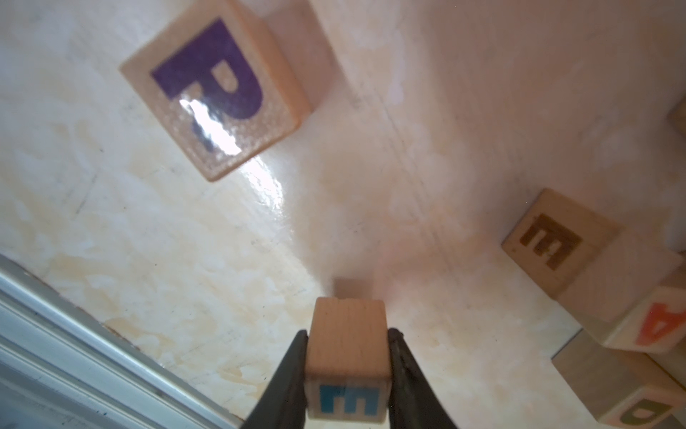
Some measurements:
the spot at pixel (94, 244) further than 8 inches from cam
no

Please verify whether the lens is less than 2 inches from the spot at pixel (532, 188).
no

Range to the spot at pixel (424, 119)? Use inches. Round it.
around 3 inches

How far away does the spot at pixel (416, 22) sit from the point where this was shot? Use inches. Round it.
around 3 inches

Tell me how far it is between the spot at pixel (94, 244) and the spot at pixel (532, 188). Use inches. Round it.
around 7 inches

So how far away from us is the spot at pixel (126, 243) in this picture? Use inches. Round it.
around 4 inches

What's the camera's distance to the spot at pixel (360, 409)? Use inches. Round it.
around 3 inches

